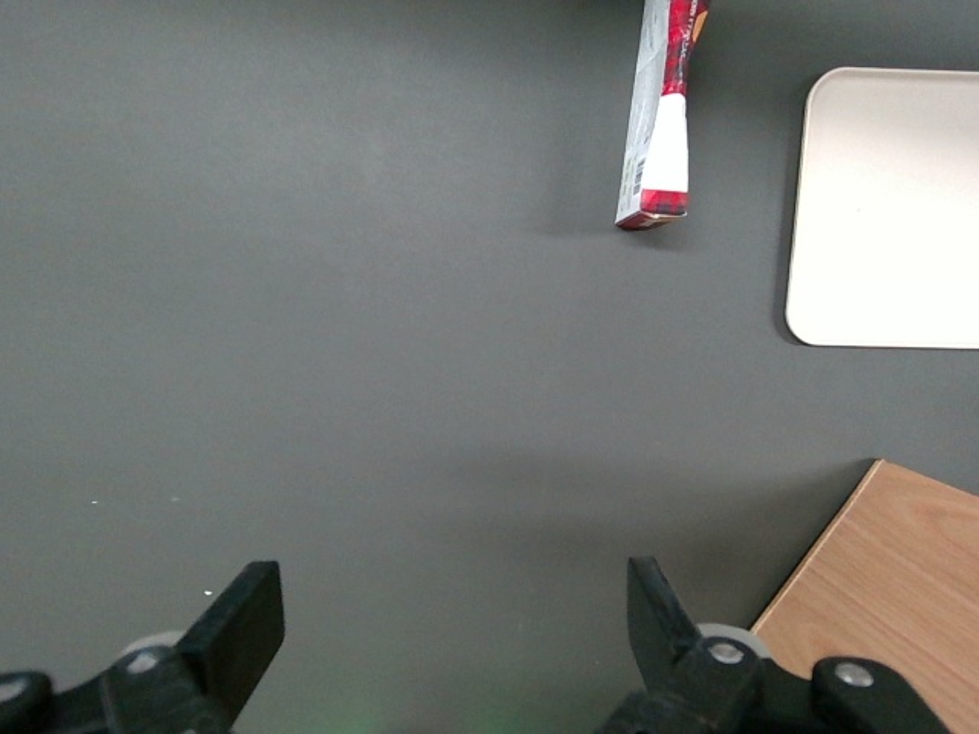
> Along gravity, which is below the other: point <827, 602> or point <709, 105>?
point <709, 105>
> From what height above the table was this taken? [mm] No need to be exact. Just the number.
591
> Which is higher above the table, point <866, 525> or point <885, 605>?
point <885, 605>
